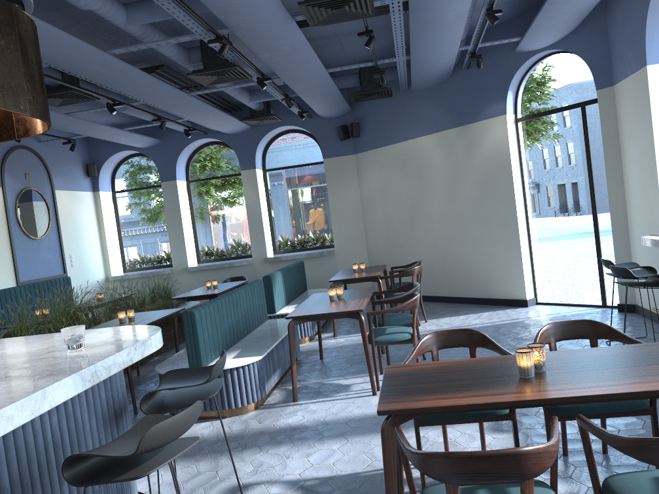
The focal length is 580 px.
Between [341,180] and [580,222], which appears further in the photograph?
[341,180]

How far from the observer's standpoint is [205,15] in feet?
20.4

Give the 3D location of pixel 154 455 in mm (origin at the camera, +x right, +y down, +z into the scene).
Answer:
(-641, 761, 2122)

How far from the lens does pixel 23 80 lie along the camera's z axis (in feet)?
8.58

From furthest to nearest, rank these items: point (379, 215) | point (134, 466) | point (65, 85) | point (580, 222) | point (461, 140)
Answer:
point (379, 215) → point (461, 140) → point (580, 222) → point (65, 85) → point (134, 466)

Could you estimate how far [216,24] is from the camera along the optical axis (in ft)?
21.5

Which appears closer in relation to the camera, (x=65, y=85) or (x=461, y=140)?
(x=65, y=85)

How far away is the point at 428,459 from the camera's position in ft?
6.20

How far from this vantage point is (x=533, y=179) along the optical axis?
7.99m

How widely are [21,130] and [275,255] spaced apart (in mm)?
8183

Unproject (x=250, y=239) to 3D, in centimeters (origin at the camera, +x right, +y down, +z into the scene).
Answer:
(-151, -15, 1103)

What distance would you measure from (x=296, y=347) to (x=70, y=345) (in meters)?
3.89

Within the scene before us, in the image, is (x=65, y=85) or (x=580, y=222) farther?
(x=580, y=222)

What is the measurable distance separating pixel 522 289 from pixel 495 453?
6.70 meters

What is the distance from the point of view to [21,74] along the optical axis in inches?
103

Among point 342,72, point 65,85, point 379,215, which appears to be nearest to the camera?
point 65,85

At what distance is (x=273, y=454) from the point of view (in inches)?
158

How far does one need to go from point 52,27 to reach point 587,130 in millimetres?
6069

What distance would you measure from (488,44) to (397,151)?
275cm

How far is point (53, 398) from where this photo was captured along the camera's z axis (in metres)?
2.08

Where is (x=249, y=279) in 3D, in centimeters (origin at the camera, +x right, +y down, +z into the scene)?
(-154, 61, 1109)

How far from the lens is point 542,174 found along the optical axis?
787cm

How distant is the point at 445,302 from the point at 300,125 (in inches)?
165
